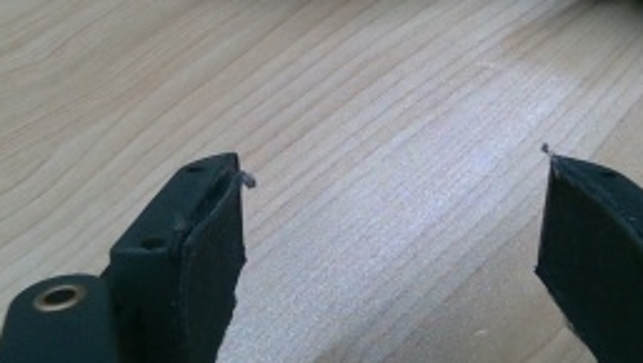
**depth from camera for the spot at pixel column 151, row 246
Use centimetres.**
The spot at pixel column 151, row 246 sits about 7.2cm away.

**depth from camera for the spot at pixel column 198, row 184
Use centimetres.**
The spot at pixel column 198, row 184 sits about 8.7cm away.

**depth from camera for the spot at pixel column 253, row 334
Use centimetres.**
The spot at pixel column 253, row 334 sits about 13.1cm away.

